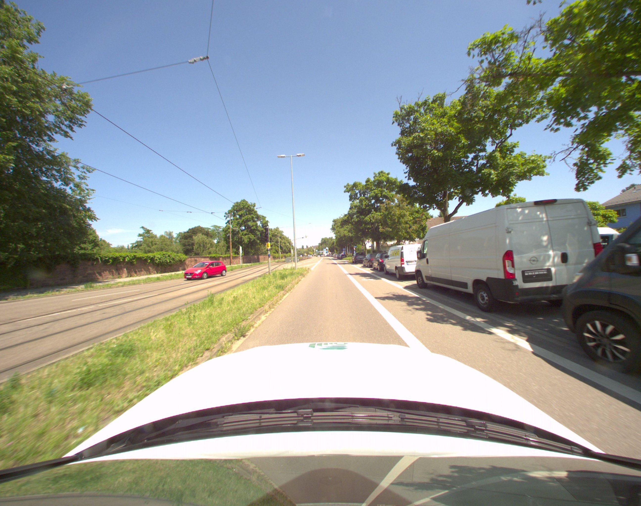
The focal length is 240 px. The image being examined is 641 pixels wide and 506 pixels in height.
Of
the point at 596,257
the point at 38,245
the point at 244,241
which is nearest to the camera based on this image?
the point at 596,257

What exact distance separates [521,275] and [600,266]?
7.25 ft

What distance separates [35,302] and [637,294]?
61.6 feet

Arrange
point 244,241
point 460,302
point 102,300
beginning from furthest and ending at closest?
point 244,241 > point 102,300 > point 460,302

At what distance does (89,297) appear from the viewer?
1172 centimetres

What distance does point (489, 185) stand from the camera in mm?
11708

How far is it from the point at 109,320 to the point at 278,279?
22.7 ft

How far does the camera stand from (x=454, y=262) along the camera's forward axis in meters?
7.13

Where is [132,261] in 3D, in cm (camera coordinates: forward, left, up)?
(2489, 1992, -98)

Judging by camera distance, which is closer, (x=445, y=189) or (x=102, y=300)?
(x=102, y=300)

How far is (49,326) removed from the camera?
6240mm

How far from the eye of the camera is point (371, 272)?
60.3 ft

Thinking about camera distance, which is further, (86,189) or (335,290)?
(86,189)

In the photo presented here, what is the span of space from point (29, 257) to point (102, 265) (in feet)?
23.3

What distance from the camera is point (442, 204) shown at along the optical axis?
13592 millimetres

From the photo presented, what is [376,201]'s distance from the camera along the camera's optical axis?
31676 millimetres

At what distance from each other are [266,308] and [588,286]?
615 cm

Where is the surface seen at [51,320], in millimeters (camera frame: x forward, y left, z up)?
(7067, 8069, -2005)

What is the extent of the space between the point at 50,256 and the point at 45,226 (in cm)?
290

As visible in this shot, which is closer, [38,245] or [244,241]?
[38,245]

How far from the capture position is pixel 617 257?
280 cm

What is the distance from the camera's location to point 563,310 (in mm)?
3616

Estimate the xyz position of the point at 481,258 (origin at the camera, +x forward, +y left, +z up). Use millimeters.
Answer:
(5887, -3834, -171)
